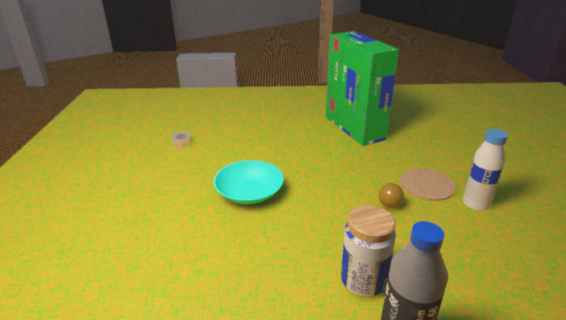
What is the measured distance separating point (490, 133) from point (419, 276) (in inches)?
13.48

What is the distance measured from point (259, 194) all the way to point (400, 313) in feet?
1.158

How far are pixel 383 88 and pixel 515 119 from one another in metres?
0.396

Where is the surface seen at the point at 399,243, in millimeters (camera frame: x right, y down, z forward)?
(179, 128, 628)

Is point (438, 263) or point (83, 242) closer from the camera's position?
point (438, 263)

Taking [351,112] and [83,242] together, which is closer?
[83,242]

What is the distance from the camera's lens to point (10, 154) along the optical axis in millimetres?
2028

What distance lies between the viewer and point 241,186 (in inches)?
29.47

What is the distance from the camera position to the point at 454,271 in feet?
1.910

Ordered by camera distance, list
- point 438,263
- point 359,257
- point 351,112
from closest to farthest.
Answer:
point 438,263 < point 359,257 < point 351,112

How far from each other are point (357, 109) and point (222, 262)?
0.449m

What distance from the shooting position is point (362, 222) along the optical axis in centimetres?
50.1

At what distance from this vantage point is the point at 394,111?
102.7 cm

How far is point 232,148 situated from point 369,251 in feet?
1.498

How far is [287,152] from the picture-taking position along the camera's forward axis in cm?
85.9

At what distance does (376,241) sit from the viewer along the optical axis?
488 mm

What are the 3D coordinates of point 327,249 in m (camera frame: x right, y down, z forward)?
(0.067, 0.136, 0.617)

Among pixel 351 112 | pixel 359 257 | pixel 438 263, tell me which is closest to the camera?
pixel 438 263

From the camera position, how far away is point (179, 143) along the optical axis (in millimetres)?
865

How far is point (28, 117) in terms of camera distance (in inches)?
94.55

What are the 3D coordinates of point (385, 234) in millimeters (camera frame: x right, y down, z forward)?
(122, 89, 485)

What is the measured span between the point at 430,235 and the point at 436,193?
0.360 metres
